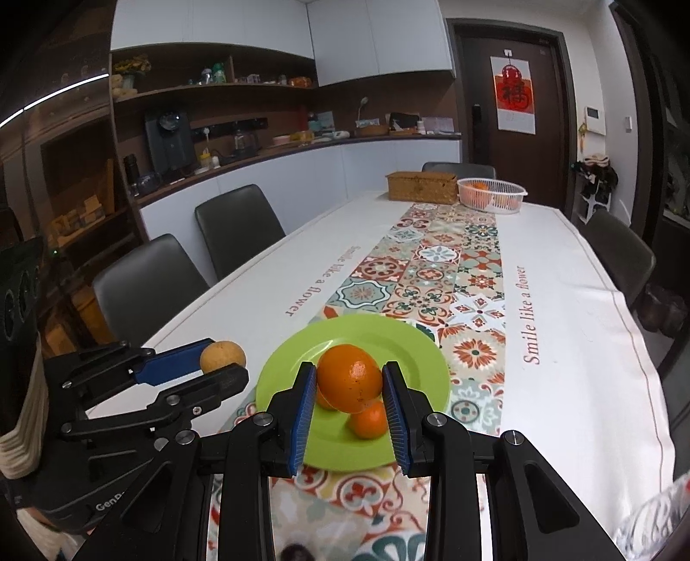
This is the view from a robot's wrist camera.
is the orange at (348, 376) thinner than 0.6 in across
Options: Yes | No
No
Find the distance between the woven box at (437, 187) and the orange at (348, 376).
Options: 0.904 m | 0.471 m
0.904 m
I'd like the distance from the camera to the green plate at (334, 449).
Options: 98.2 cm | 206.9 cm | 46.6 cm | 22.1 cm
22.1 cm
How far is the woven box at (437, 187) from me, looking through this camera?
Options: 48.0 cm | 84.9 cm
84.9 cm
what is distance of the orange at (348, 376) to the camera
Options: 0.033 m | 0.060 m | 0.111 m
0.111 m
